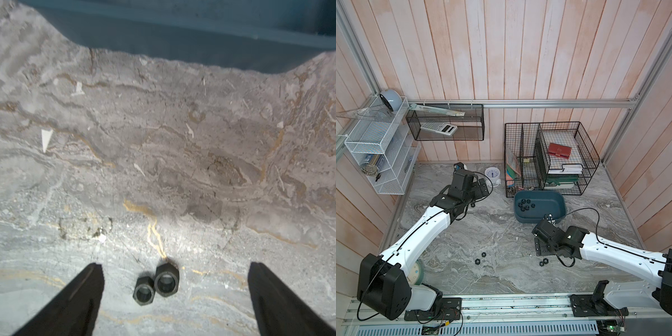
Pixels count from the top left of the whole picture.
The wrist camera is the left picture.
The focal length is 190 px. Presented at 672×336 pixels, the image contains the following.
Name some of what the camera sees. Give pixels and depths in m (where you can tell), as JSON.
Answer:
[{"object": "dark teal-blue plastic storage box", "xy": [210, 34]}, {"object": "grey marble-patterned desktop", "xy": [180, 145], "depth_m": 0.167}]

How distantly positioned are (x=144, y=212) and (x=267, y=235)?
11.4 cm

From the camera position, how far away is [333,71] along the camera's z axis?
160mm

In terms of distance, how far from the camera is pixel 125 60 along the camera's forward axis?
16.5 centimetres

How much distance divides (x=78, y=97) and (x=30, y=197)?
92 mm

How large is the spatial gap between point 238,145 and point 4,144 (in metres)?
0.20

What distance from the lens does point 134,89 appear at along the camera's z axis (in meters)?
0.17

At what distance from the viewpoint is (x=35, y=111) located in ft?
0.55

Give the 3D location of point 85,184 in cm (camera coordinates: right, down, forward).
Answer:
(-7.2, 1.3, 17.1)

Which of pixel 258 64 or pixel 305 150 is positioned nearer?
pixel 258 64

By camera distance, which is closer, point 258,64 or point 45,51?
point 258,64

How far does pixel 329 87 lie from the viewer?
0.16 m

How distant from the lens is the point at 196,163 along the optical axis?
0.17m

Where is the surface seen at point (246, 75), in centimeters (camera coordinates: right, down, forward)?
(7.0, -7.6, 16.3)

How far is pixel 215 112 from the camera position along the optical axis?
0.539ft

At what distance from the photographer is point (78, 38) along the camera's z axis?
146 mm

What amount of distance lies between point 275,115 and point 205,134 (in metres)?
0.06
